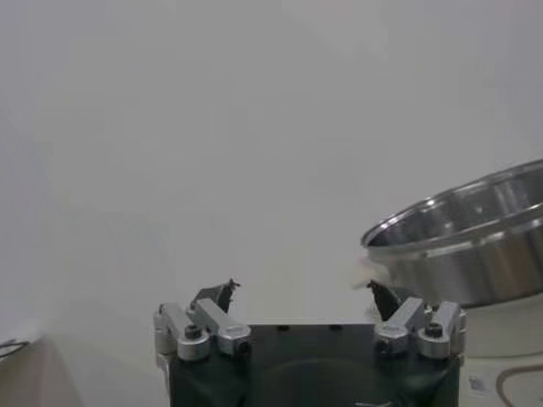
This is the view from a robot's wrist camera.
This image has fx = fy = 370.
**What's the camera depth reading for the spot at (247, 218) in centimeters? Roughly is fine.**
70 cm

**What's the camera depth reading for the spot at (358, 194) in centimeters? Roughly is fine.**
71 cm

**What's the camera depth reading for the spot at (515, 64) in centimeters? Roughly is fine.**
71 cm

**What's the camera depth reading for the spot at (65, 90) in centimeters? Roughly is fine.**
68 cm

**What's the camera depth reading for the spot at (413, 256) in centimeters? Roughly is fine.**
36 cm

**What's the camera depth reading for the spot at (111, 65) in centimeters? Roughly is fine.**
68 cm

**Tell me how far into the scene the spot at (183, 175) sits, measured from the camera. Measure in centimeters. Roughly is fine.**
69 cm

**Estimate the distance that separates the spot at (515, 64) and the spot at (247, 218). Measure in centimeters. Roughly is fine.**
62 cm

